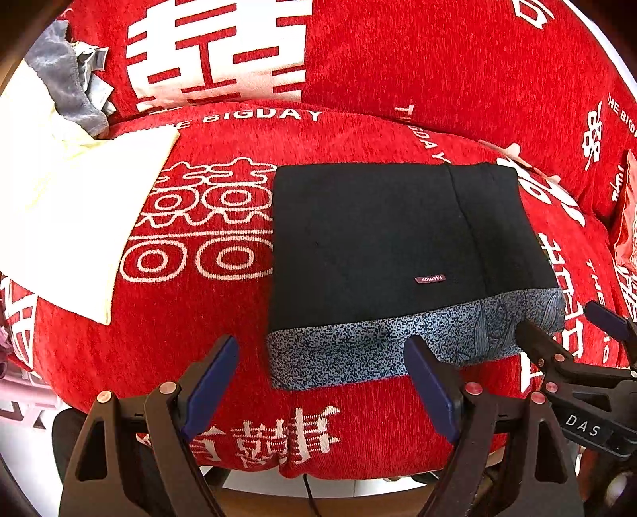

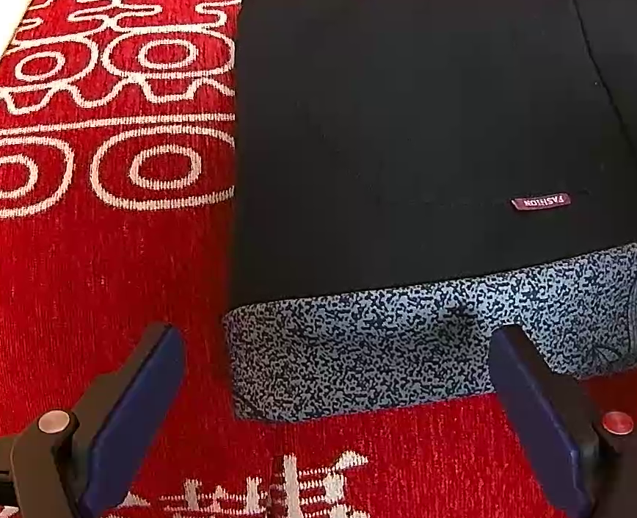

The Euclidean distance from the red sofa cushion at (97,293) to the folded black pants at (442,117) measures 165 millimetres.
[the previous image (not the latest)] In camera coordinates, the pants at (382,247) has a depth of 176 millimetres.
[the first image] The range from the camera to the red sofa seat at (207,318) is 193 millimetres.
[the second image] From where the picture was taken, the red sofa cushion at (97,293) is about 187 millimetres away.
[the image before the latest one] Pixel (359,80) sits 311 millimetres from the camera.
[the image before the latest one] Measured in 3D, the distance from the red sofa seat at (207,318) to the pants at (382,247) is 155 millimetres.
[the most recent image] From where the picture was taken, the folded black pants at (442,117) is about 165 millimetres away.
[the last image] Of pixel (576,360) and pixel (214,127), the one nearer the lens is pixel (576,360).
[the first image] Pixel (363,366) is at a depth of 142 millimetres.
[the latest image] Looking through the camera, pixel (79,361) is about 179 millimetres away.
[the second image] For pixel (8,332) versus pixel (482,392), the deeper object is pixel (8,332).
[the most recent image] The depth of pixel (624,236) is 139 millimetres.
